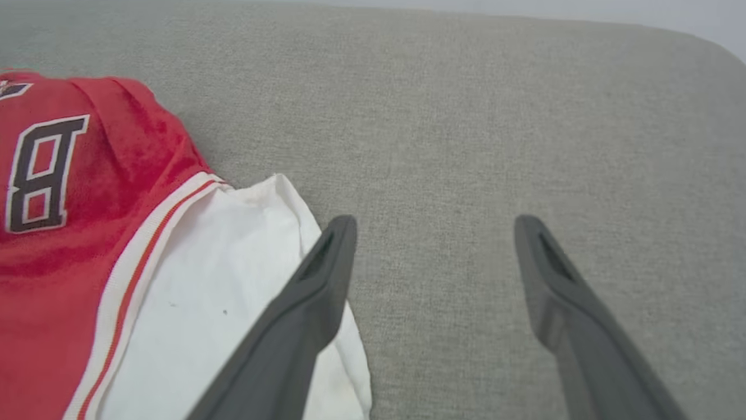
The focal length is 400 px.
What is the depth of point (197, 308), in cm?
19.7
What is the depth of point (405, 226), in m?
0.233
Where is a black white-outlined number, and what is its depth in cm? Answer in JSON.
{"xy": [44, 184], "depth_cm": 19.9}
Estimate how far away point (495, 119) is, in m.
0.291
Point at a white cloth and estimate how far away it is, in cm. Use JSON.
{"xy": [245, 235], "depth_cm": 21.7}
